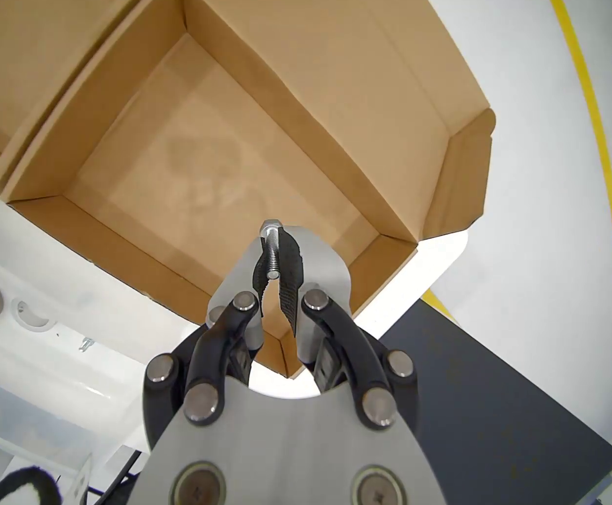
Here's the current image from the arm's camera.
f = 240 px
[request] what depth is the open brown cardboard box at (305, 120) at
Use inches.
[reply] 8.0 in
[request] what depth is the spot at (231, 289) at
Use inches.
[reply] 3.7 in
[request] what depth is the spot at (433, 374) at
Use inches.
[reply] 29.9 in
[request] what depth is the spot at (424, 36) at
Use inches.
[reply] 10.9 in
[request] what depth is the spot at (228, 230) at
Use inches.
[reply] 10.4 in
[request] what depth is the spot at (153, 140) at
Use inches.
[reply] 8.6 in
